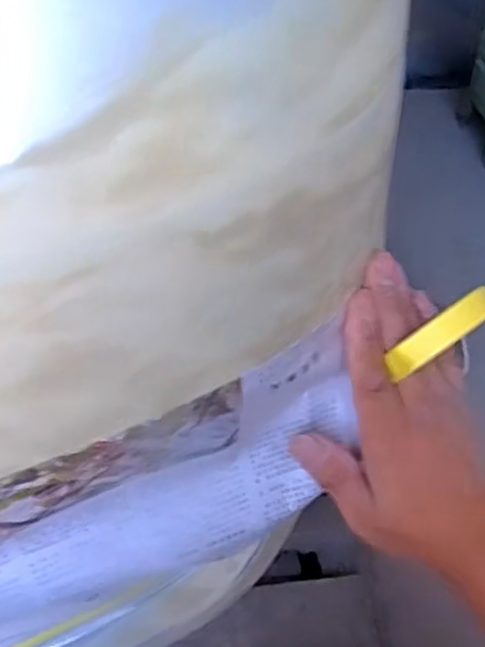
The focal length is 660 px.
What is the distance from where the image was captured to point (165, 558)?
35.1cm

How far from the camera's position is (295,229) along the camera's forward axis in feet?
0.83

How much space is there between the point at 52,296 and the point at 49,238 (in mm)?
19

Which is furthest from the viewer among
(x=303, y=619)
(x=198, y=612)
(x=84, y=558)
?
(x=303, y=619)

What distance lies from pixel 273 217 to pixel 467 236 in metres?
1.39

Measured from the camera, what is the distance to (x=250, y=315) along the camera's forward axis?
0.26m

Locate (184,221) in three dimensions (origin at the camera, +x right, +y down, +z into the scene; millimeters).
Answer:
(-19, -33, 226)

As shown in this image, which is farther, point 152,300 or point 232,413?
point 232,413

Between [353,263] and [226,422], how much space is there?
93 millimetres

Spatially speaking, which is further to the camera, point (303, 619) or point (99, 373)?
point (303, 619)

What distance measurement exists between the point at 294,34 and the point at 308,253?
7.8cm

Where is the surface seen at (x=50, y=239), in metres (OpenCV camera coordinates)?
(-0.057, -0.025, 0.209)

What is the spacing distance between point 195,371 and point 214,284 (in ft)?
0.13

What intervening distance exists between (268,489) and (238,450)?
3.1 cm

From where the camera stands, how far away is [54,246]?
21.0 cm

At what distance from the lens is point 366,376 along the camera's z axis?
0.32 m

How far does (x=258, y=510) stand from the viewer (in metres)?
0.35

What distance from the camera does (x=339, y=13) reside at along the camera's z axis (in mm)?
241

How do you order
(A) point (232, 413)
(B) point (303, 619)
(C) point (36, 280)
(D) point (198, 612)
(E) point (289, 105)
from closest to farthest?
(C) point (36, 280), (E) point (289, 105), (A) point (232, 413), (D) point (198, 612), (B) point (303, 619)

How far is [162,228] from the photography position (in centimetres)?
22.3

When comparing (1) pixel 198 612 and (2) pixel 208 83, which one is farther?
(1) pixel 198 612

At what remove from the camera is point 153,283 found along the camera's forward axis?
0.23m

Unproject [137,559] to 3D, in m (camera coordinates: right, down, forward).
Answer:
(-0.056, 0.125, 0.349)
